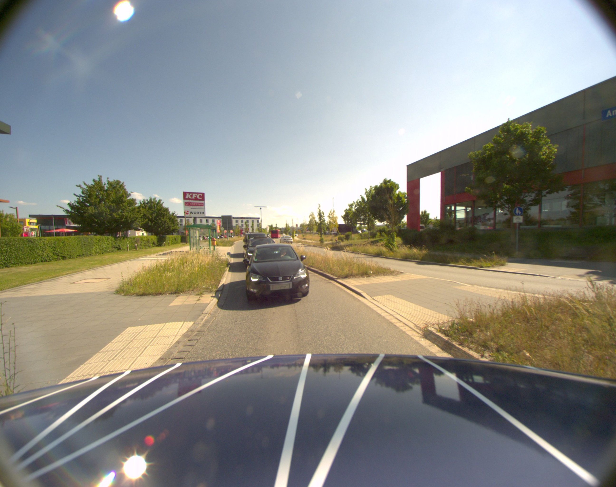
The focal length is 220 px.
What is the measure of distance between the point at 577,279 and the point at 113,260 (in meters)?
23.5

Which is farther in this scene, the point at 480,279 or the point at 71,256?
the point at 71,256

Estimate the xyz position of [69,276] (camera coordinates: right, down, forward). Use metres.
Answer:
(-9.80, 1.26, 8.84)

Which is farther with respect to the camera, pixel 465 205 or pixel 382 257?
pixel 465 205

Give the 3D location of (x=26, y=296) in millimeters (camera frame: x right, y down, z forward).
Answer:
(-8272, 1469, 6336)

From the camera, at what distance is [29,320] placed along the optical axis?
4618 millimetres

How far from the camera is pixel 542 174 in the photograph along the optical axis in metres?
13.9

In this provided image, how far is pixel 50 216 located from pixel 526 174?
282 feet

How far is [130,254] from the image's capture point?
17.8m

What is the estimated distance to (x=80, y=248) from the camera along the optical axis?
14536 mm

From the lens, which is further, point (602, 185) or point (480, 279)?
point (602, 185)

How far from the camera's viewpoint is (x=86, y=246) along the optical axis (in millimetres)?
15139

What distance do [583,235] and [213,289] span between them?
24.4m

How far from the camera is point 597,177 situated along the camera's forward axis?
1604 cm

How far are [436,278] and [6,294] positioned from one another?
46.5 ft

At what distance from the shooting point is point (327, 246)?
2720 centimetres

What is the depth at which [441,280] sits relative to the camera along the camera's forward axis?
815 centimetres

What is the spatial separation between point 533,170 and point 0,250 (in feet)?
95.0

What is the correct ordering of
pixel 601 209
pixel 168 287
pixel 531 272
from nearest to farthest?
pixel 168 287
pixel 531 272
pixel 601 209

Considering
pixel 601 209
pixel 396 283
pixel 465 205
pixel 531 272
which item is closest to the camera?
pixel 396 283

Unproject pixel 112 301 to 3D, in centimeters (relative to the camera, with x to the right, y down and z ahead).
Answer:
(-537, 152, 590)

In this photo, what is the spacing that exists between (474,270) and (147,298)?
517 inches

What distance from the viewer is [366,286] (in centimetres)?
710
